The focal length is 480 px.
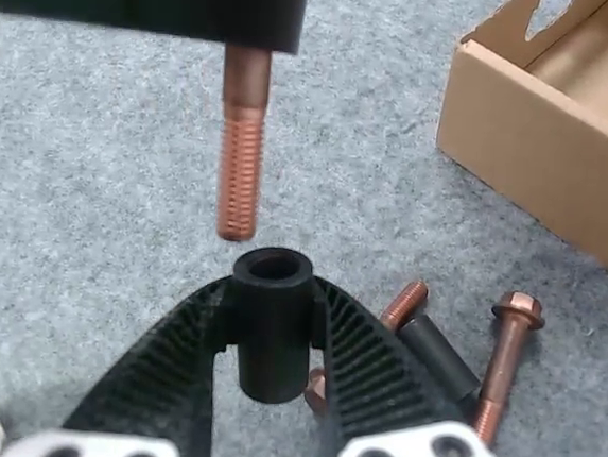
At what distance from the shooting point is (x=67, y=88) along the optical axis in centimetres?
31.4

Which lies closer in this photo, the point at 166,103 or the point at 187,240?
the point at 187,240

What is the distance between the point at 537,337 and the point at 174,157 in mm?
204

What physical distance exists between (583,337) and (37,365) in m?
0.237

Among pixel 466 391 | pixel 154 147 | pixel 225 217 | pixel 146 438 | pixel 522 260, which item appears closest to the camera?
pixel 146 438

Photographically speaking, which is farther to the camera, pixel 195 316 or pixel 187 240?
pixel 187 240

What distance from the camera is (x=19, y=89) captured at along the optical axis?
0.320m

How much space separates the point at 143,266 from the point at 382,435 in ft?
0.609

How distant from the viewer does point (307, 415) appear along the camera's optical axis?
196 mm

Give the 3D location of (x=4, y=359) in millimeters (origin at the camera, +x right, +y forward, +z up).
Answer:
(-139, 224, -61)

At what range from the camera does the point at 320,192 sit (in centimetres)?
24.8

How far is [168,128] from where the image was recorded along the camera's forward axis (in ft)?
0.938

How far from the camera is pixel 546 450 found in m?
0.179

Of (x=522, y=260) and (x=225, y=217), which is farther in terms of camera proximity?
(x=522, y=260)

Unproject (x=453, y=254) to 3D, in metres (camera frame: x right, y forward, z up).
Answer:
(0.068, 0.221, -0.012)

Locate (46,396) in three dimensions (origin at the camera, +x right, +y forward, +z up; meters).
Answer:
(-0.114, 0.213, -0.074)

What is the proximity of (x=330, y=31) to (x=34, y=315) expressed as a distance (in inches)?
9.11

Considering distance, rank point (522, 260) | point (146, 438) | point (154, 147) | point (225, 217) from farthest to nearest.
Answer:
point (154, 147), point (522, 260), point (225, 217), point (146, 438)

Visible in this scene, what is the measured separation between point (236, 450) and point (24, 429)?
0.094 metres

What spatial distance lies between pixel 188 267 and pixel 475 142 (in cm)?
15.1

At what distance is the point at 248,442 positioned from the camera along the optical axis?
7.62 inches

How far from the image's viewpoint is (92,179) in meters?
0.274

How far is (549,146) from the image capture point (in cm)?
19.7
